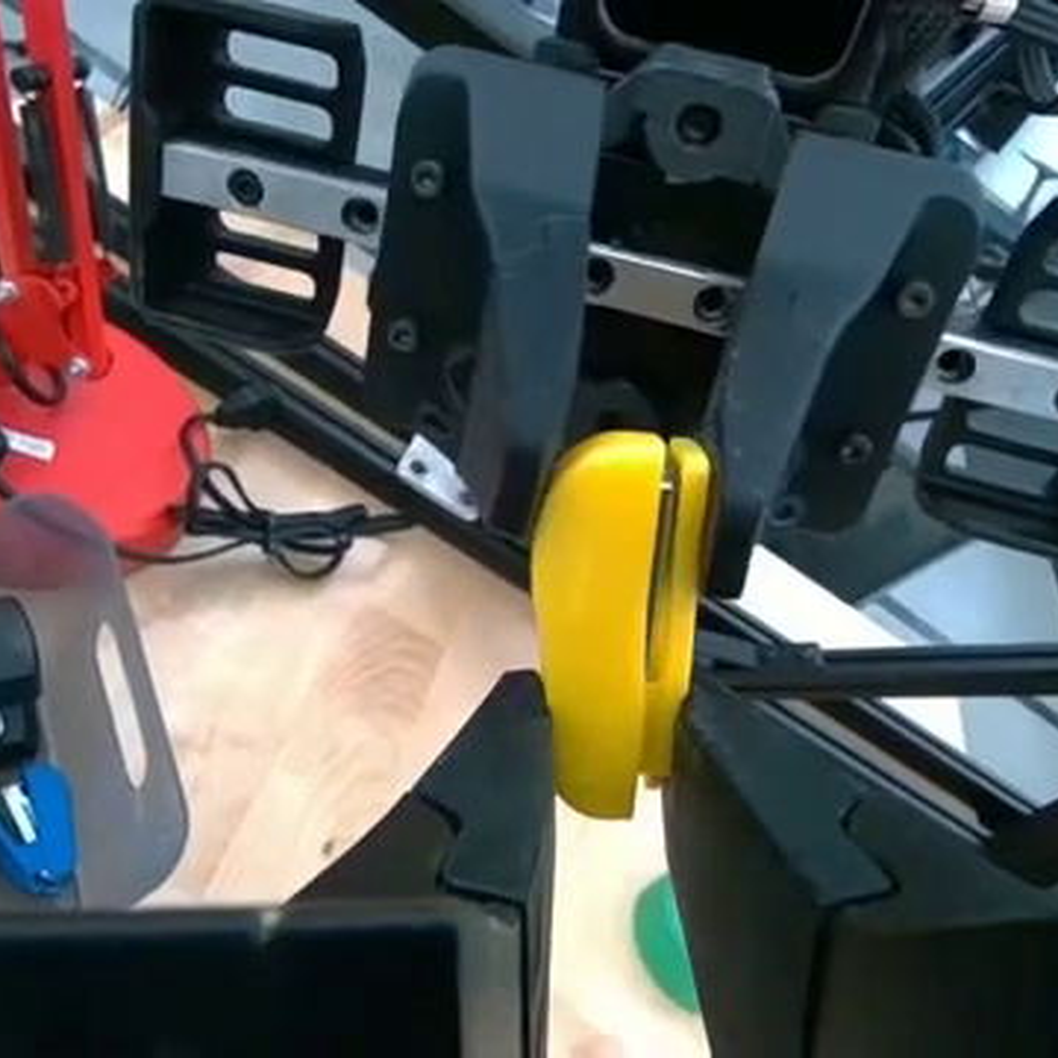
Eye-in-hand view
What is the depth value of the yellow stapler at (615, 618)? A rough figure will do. 10 centimetres
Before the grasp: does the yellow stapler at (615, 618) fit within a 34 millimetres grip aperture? yep
